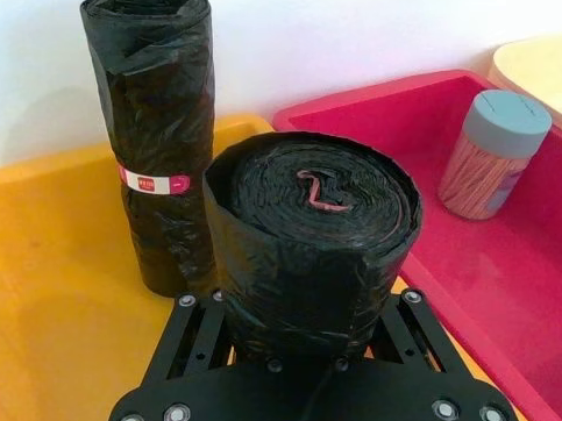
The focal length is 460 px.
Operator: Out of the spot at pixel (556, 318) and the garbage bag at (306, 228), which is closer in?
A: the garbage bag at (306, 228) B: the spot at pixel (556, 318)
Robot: A
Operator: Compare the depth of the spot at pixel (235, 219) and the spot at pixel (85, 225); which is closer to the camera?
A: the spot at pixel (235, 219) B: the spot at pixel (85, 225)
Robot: A
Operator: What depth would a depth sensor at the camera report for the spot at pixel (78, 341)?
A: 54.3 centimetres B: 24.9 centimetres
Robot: B
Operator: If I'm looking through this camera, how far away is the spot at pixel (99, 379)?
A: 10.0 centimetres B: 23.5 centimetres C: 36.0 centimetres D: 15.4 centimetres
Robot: B
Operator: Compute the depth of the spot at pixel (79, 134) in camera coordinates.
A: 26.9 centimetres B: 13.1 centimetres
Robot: A
